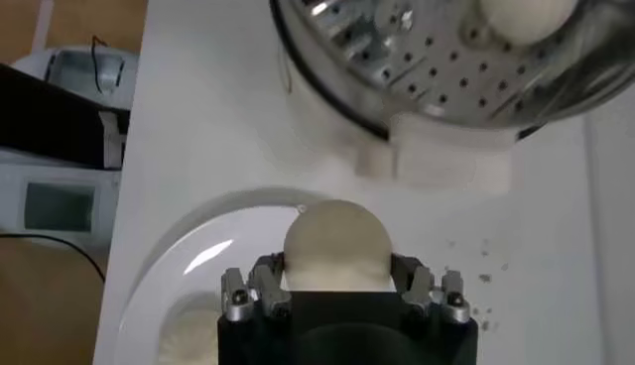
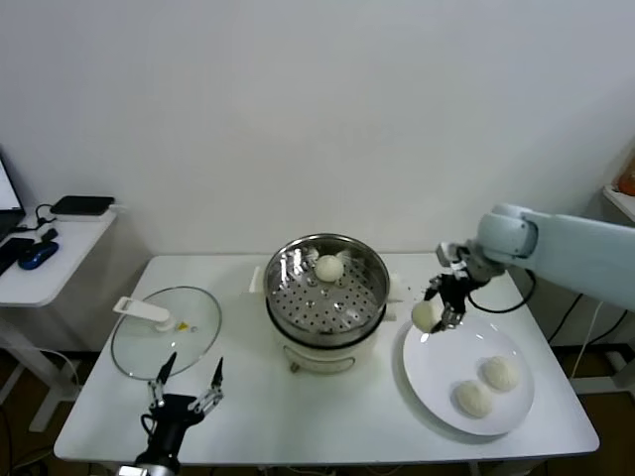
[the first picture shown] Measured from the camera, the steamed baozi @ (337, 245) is 23 centimetres away.
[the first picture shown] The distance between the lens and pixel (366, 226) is 23 centimetres.
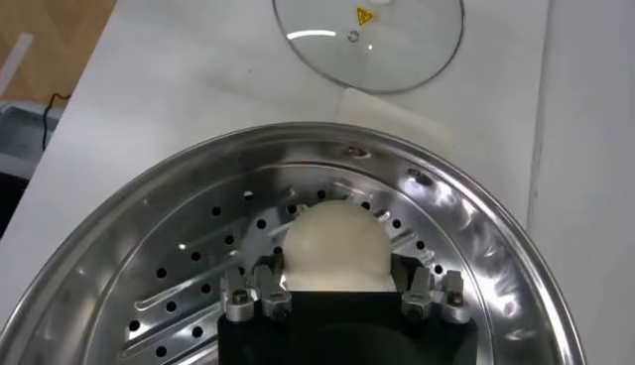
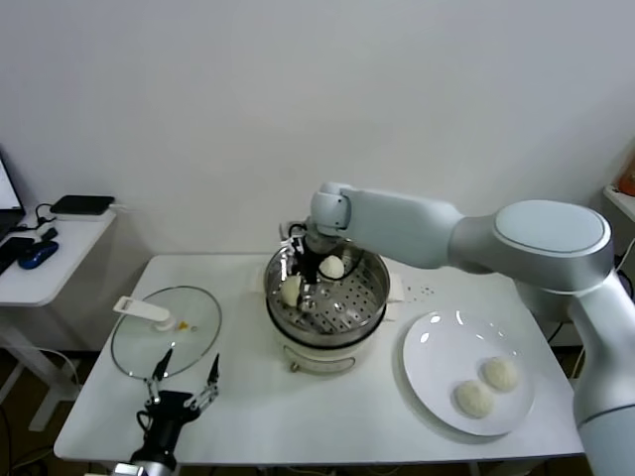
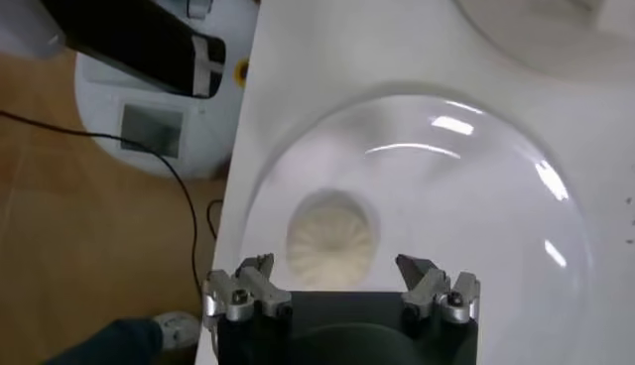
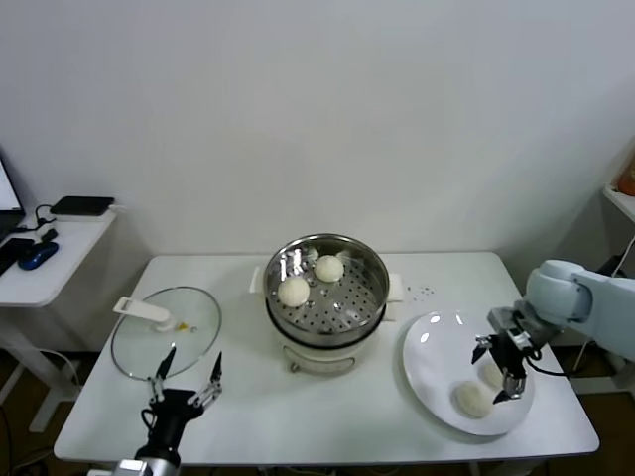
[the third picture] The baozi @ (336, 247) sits 23 centimetres from the camera.
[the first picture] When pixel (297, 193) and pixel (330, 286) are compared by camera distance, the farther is pixel (297, 193).
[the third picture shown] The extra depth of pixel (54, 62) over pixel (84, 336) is 94 centimetres.
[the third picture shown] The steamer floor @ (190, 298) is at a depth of 22 centimetres.
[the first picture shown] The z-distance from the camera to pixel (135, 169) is 39 centimetres.
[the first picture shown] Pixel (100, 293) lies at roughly 108 centimetres from the camera.
